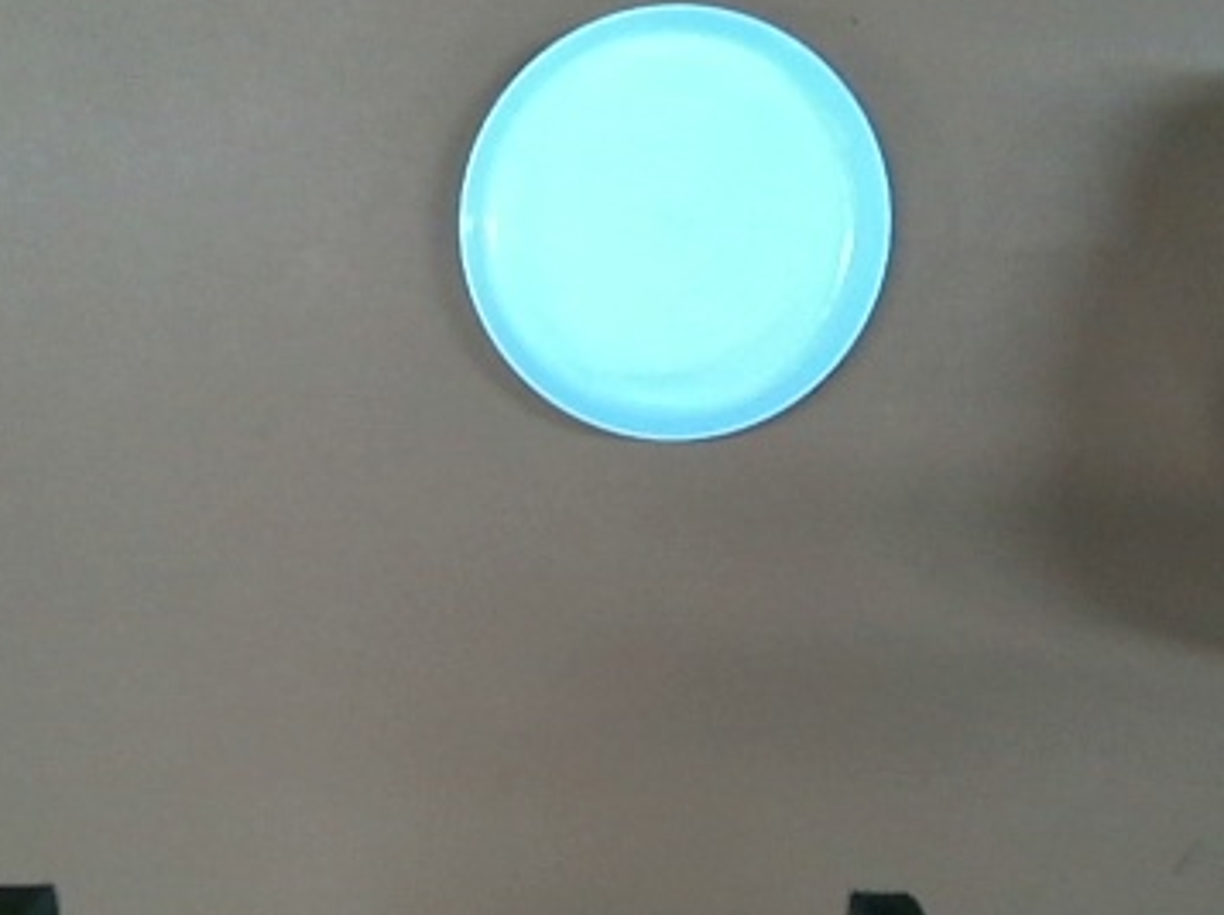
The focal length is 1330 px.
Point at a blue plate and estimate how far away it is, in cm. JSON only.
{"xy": [673, 183], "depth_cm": 58.2}
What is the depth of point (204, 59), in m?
0.581
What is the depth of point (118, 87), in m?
0.582
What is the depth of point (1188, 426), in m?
0.607
